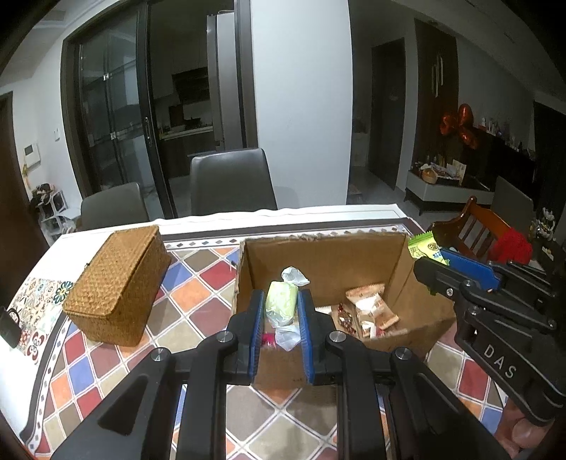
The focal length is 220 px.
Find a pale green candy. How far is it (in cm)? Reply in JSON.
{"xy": [282, 307], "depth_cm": 11.5}
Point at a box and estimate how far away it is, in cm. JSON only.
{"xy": [329, 262], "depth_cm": 29.6}
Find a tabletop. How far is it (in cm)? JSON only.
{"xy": [198, 318], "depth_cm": 34.7}
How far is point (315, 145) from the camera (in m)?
1.263
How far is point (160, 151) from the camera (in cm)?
131.5
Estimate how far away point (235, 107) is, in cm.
119.2
